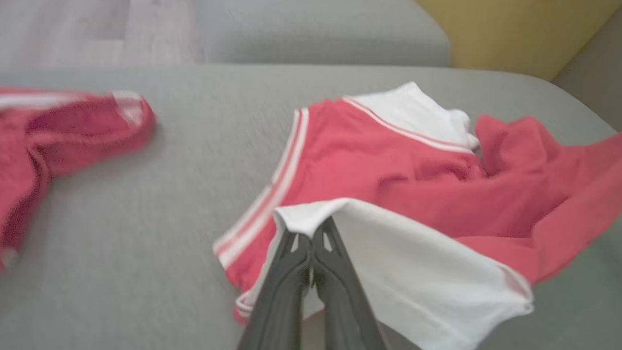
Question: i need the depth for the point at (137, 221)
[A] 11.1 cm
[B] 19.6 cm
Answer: [B] 19.6 cm

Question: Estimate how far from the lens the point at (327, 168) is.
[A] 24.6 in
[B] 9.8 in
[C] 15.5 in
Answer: [B] 9.8 in

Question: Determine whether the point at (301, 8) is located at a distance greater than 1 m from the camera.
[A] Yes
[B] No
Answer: [B] No

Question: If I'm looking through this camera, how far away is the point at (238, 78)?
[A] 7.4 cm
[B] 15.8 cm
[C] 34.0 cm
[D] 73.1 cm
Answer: [C] 34.0 cm

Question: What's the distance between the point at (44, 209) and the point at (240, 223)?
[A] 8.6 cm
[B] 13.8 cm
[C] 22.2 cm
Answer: [B] 13.8 cm

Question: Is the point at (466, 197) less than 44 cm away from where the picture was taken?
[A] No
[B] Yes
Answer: [B] Yes

